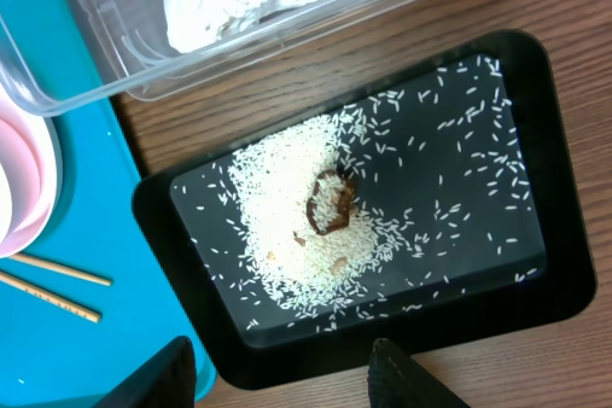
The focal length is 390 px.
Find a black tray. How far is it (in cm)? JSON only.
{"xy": [274, 351], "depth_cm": 33.7}
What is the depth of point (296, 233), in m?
0.302
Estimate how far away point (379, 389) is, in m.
0.086
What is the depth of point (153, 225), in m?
0.290
